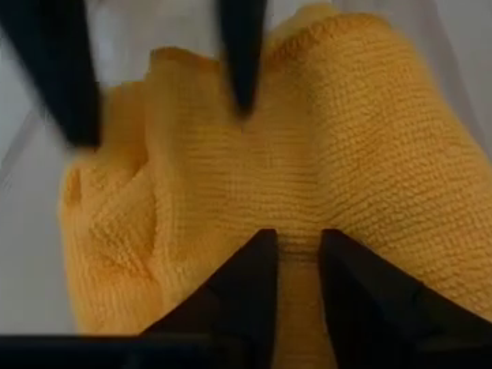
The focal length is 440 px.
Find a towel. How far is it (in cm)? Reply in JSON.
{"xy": [352, 158], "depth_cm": 11.0}
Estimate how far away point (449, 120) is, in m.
0.11
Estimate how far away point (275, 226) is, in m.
0.11
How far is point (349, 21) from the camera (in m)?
0.12
